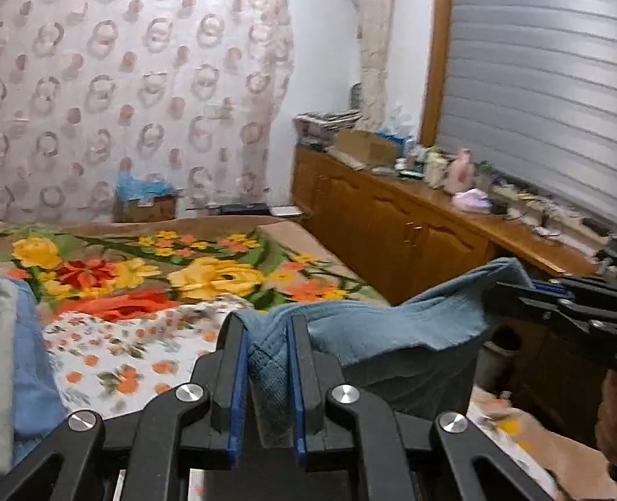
Looking at this photo, what's the depth of the bed at (163, 268), in meters? No need to be exact.
Answer: 1.1 m
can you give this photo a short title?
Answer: sorting laundry in the bedroom
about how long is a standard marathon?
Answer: a marathon is about 42.2 kilometres, or 26.2 miles.
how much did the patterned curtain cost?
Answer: i can't tell what the curtain cost from a photo.
Find the distance between the blue-grey pants at (390, 330) and the bed at (163, 268). [meters] No need to be exact.
Answer: 1.1 m
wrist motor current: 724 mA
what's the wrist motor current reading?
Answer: 724 mA
I need to know: is the cluttered wooden cabinet at (420, 222) over 3.5 m from the camera? Reply YES or NO.
Answer: NO
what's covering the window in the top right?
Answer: grey blinds
